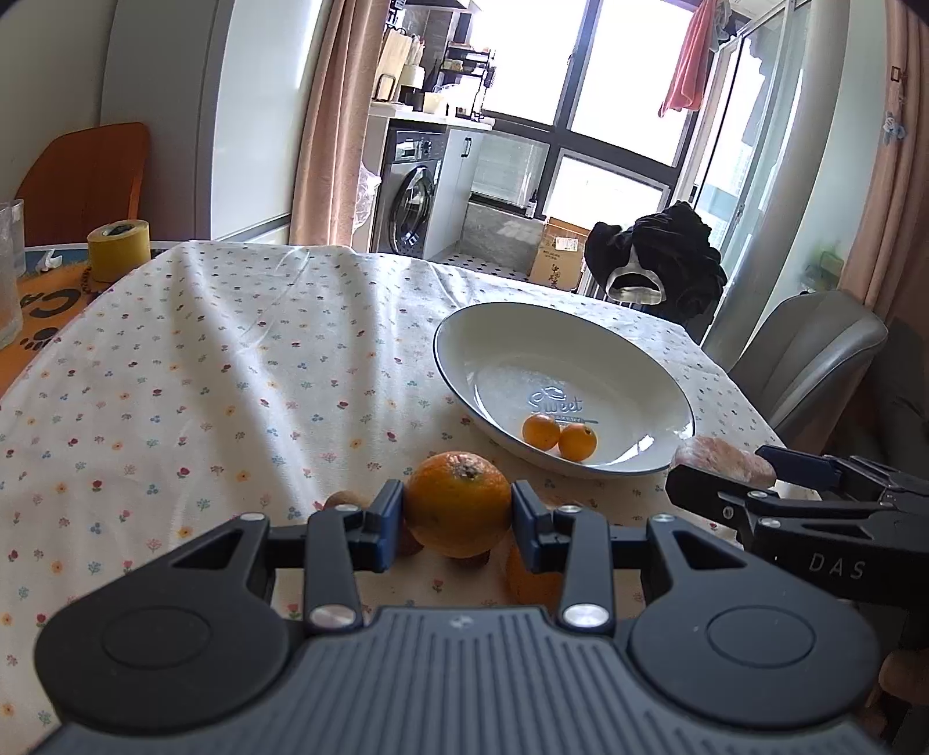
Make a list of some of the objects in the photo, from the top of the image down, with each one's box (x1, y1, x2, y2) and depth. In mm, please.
washing machine: [372, 125, 447, 258]; 1697 mm
black jacket: [585, 202, 727, 324]; 1108 mm
cardboard box: [528, 218, 590, 291]; 2446 mm
yellow tape roll: [87, 220, 151, 283]; 342 mm
gray chair: [729, 291, 887, 447]; 899 mm
white plate: [434, 302, 694, 477]; 360 mm

